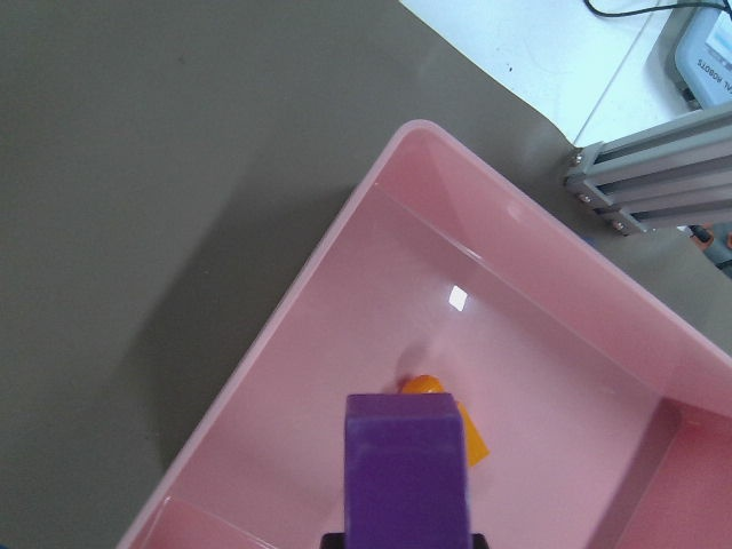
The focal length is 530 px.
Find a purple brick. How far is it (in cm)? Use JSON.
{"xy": [405, 446], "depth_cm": 13.7}
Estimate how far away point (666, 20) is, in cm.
52.3
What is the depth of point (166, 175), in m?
0.312
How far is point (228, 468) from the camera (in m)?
0.318
